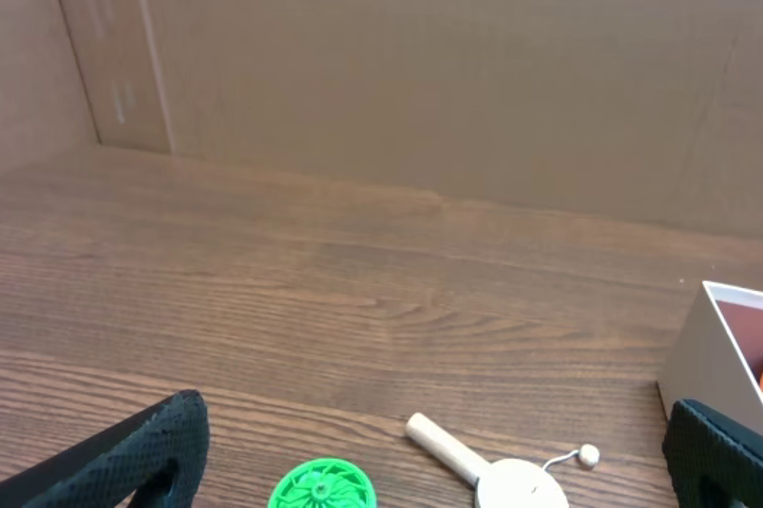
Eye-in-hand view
Facing the same way as the lens, would the disc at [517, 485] be off to your left or right?
=> Right
Which side of centre would the disc appear on in a copy of this photo wrongly mirrored left-to-right once, left or right?
=> Left
